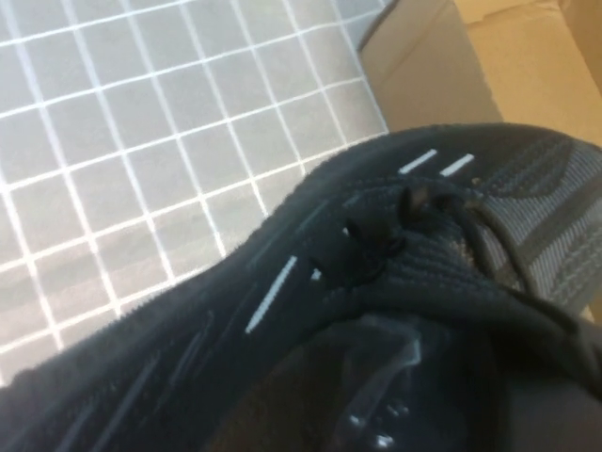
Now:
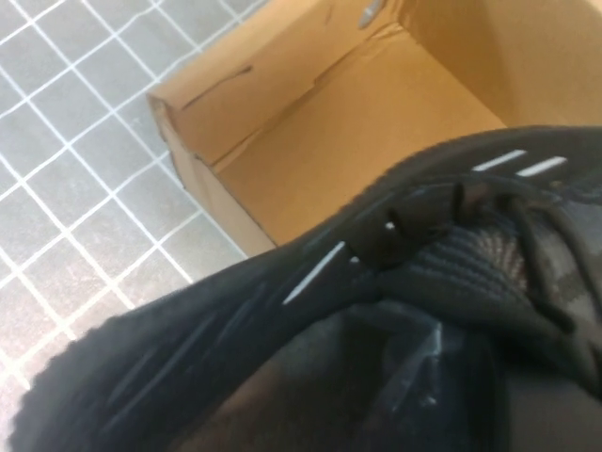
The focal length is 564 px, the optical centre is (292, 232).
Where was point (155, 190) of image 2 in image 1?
[330, 48]
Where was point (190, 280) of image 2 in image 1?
[336, 130]
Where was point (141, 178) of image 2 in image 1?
[322, 33]
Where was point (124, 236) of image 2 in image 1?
[295, 73]
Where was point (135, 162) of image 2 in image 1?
[322, 19]
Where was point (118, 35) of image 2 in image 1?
out of view
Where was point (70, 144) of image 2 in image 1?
out of view
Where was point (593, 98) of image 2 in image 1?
out of view
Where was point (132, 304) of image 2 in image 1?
[286, 129]
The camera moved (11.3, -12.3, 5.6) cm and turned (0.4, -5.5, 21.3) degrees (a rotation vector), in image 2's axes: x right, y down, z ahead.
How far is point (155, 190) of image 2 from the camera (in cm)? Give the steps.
In image 1: (330, 48)
Lens distortion: small
Corrected for the turn = (330, 48) rotated by (-0.4, 5.5, -21.3) degrees = (314, 40)
Parallax in x = 314 − 155 = 159 px
Pixels from centre = 314 − 292 = 22 px
Depth = (focal length × move right − pixels from centre × move ahead) ÷ parallax = (564 × 11.3 − 22 × 5.6) ÷ 159 = (6373.2 − 123.2) ÷ 159 = 6250 ÷ 159 = 39.3 cm
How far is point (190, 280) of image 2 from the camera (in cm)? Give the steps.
In image 1: (336, 130)
Lens distortion: small
Corrected for the turn = (336, 130) rotated by (-0.4, 5.5, -21.3) degrees = (350, 114)
Parallax in y = 114 − 280 = -166 px
Pixels from centre = 114 − 232 = -118 px
Depth = (focal length × move down − pixels from centre × move ahead) ÷ parallax = (564 × (-12.3) − (-118) × 5.6) ÷ (-166) = (-6937.2 − (-660.8)) ÷ (-166) = -6276.4 ÷ (-166) = 37.8 cm
